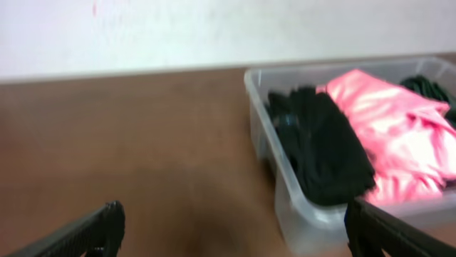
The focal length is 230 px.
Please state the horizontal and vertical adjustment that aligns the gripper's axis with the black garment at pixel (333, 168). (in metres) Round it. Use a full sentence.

The alignment correction needed for the black garment at pixel (333, 168) in the end effector's frame is 0.12 metres right and 0.09 metres down.

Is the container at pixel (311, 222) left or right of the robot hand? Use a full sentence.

The lateral correction needed for the container at pixel (311, 222) is to the right.

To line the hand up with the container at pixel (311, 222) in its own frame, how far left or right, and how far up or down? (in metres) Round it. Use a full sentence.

The alignment correction needed for the container at pixel (311, 222) in the end effector's frame is 0.07 metres right and 0.09 metres down.

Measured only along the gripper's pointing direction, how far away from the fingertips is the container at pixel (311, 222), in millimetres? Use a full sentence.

The forward distance from the fingertips along the tool axis to the container at pixel (311, 222) is 78 millimetres.

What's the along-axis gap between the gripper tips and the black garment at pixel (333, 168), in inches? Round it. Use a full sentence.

The forward offset of the black garment at pixel (333, 168) from the gripper's fingertips along the gripper's axis is 6 inches.

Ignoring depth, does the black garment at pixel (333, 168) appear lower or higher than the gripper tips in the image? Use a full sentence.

In the image, the black garment at pixel (333, 168) appears higher than the gripper tips.

